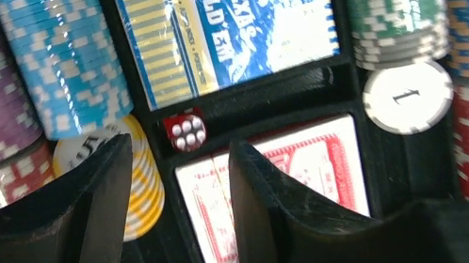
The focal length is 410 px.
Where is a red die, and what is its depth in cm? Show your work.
Pixel: (184, 125)
Edge pixels: (168, 138), (203, 125)
Size in the image = sqrt((203 - 168)**2 + (138 - 125)**2) = 37 px
True size ~ 1.8 cm
Depth = focal length * true size / size in the image = 410 * 1.8 / 37 = 19.9 cm
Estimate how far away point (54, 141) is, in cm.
18.7
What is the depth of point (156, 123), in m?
0.191
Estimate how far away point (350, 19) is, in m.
0.182
